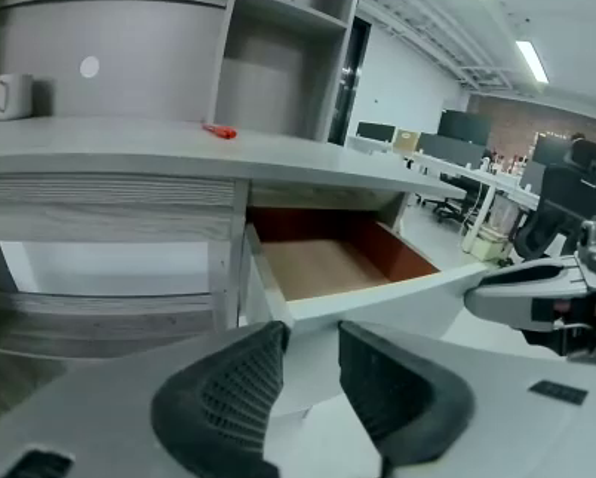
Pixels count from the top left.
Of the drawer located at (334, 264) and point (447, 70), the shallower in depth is the drawer located at (334, 264).
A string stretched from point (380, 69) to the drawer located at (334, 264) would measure 403 cm.
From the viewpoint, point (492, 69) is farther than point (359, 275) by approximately 213 cm.
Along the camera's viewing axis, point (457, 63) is 280 cm out.
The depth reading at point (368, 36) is 254 cm.
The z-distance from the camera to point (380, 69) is 288 cm.
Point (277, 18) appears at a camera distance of 35 cm.
